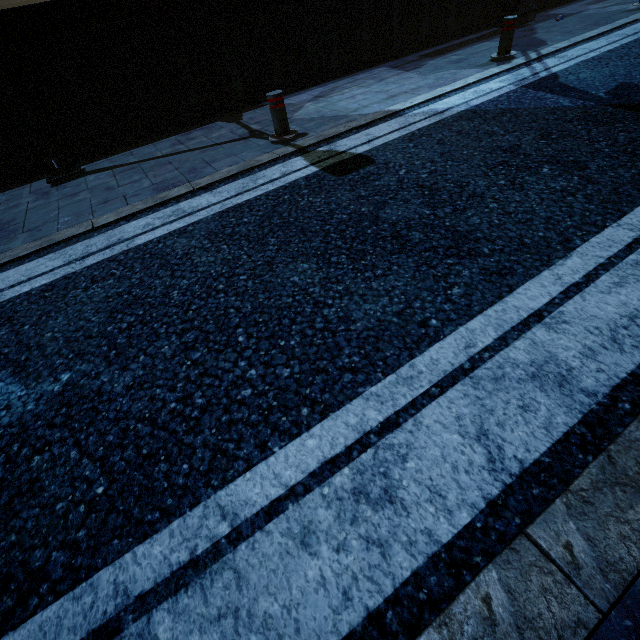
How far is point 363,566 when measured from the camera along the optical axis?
1232 millimetres

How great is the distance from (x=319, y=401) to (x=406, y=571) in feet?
2.63

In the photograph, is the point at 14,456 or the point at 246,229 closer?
the point at 14,456

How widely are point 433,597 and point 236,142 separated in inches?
232

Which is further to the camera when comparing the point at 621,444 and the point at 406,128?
the point at 406,128

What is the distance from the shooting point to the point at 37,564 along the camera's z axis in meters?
1.40

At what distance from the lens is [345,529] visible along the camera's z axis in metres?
1.31

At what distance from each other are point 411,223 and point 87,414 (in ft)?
8.99

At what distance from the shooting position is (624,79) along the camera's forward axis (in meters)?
4.44

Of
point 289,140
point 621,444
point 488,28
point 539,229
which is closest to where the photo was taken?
point 621,444

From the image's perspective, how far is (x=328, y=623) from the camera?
1.15m

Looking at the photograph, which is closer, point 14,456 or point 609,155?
point 14,456

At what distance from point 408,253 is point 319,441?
1.61 meters

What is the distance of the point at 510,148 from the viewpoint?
3.50 m

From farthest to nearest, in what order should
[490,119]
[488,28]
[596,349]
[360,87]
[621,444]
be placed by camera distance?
[488,28] > [360,87] > [490,119] > [596,349] > [621,444]

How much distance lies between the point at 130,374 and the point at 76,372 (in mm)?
427

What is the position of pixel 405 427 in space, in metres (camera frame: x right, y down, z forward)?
(0.42, 0.52, 1.56)

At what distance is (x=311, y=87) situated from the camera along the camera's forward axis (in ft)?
23.7

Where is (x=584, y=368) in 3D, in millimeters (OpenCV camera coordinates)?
(1358, 249, 1643)

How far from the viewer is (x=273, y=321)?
7.25 feet

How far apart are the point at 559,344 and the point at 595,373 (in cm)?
21

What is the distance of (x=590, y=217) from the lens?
2461 millimetres

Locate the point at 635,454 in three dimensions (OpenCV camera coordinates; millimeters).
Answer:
(1295, 552, 1313)
